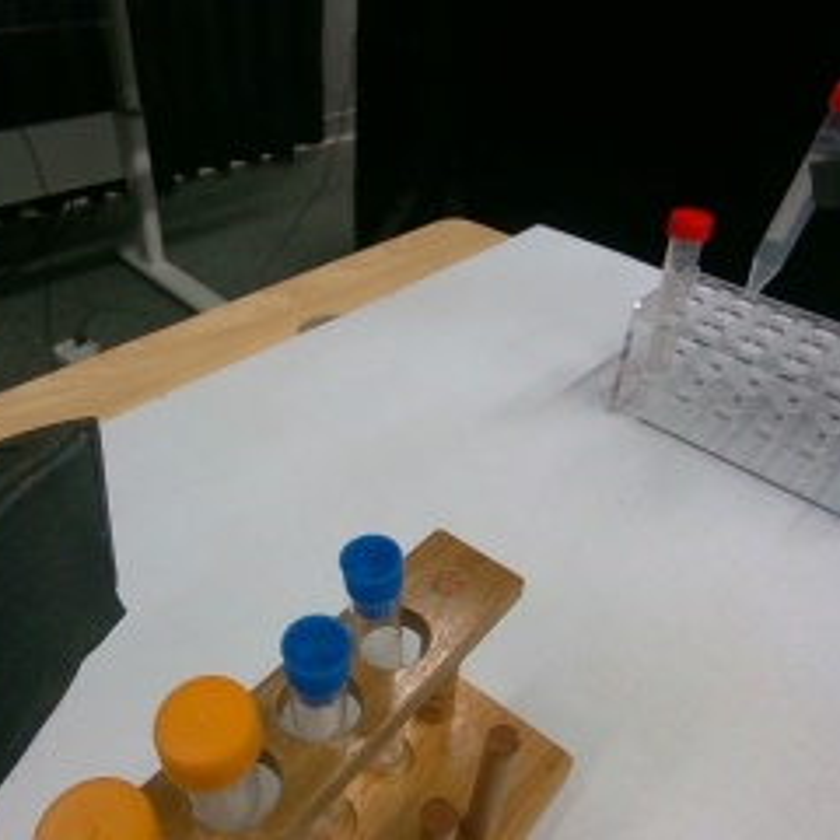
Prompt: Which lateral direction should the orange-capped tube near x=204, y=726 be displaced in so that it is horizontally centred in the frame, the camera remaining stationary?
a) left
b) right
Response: b) right

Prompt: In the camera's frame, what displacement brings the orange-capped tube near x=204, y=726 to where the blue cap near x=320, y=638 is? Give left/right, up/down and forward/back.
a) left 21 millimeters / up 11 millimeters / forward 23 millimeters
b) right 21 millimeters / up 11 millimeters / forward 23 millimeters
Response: b) right 21 millimeters / up 11 millimeters / forward 23 millimeters

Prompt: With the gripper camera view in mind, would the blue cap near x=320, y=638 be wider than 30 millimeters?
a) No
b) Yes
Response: a) No

